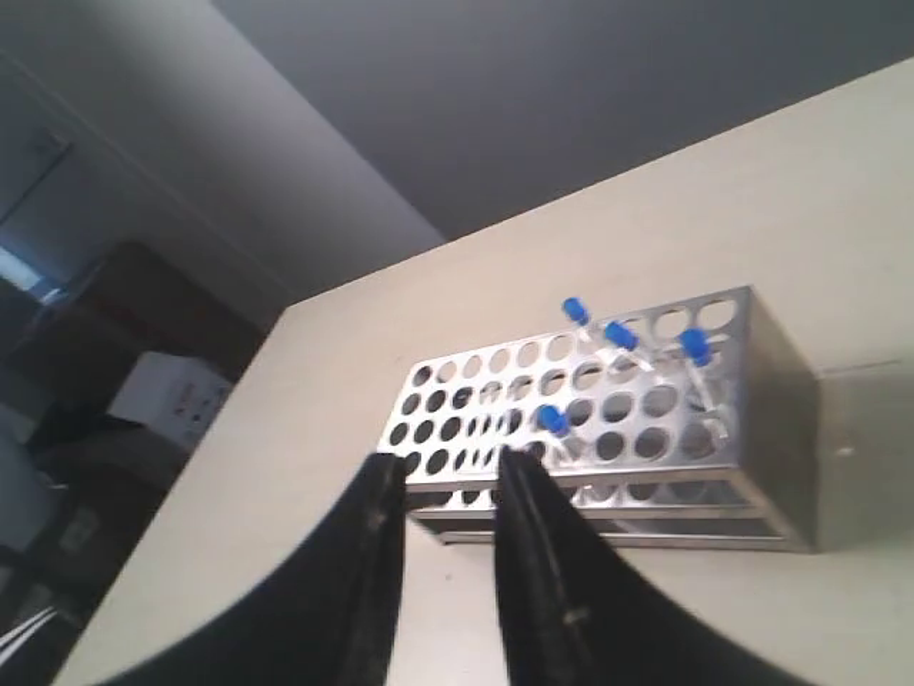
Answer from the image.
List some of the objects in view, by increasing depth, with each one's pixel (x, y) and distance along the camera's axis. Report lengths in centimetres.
blue-capped test tube: [696, 346]; 32.5 cm
metal test tube rack: [660, 469]; 33.7 cm
blue-capped test tube: [550, 418]; 36.0 cm
blue-capped test tube: [627, 343]; 36.5 cm
blue-capped test tube: [591, 337]; 41.4 cm

